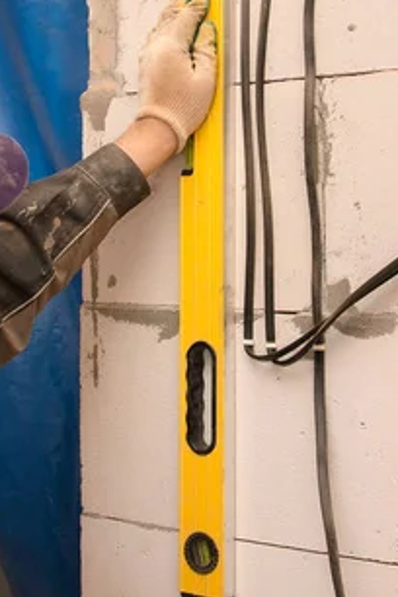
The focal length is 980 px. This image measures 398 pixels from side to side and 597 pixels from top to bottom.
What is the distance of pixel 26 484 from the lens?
178cm

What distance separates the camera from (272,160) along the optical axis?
1.37 m

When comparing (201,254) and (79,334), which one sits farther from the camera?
(79,334)

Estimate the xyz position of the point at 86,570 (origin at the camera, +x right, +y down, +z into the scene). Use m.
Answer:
(-0.18, 0.42, 1.57)

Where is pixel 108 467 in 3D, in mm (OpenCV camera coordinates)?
(-140, 257, 1534)

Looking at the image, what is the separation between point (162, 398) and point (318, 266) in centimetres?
32

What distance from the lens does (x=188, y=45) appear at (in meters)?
1.36

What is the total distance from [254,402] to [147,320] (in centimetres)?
20

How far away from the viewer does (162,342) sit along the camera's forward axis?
147 centimetres

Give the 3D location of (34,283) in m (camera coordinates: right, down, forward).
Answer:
(-0.24, -0.02, 1.40)

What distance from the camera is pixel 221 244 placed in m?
1.38

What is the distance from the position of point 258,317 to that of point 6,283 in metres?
0.36

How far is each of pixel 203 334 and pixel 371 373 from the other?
9.4 inches

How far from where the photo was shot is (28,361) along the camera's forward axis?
1.76 m

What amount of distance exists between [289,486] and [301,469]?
3 cm

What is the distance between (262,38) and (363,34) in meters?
0.14

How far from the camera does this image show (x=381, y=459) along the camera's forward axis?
4.32ft

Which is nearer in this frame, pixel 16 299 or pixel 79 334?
pixel 16 299

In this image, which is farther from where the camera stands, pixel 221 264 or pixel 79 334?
pixel 79 334

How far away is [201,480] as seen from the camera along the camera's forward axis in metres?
1.42

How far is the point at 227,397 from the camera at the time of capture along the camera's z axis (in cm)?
140
